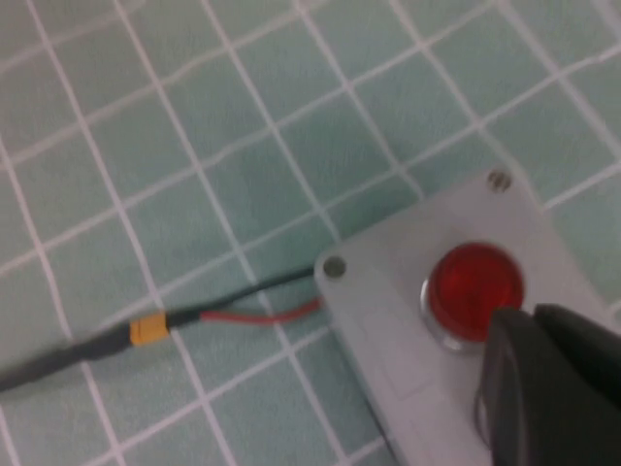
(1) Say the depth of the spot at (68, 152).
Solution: Looks like 28.6 centimeters.
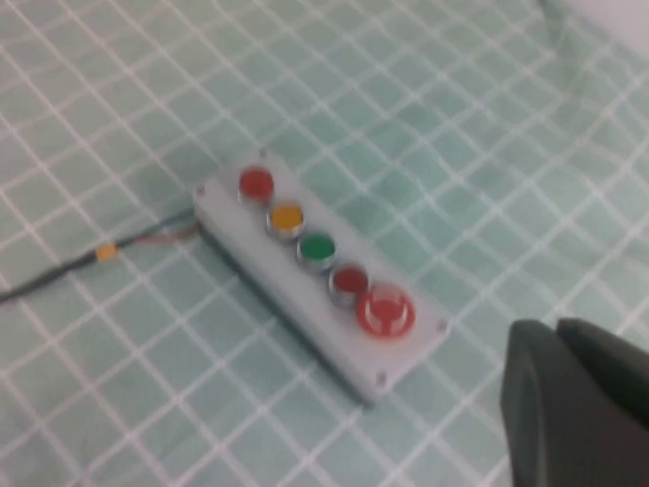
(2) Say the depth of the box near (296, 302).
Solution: Looks like 42.3 centimeters.
